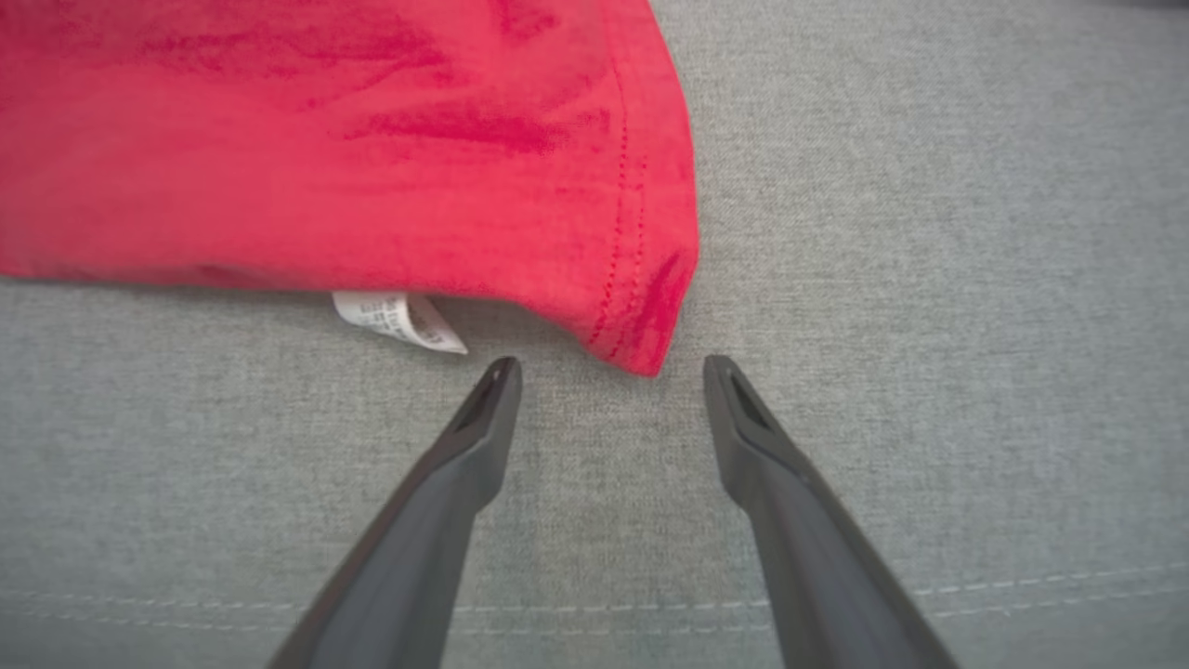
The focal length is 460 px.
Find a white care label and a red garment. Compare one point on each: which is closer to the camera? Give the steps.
White care label: pixel (398, 314), depth ≈ 10.2 cm
Red garment: pixel (299, 145), depth ≈ 12.3 cm
Depths: 10.2 < 12.3
Answer: white care label
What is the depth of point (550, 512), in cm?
10.7
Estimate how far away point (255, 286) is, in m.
0.115
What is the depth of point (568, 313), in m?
0.099
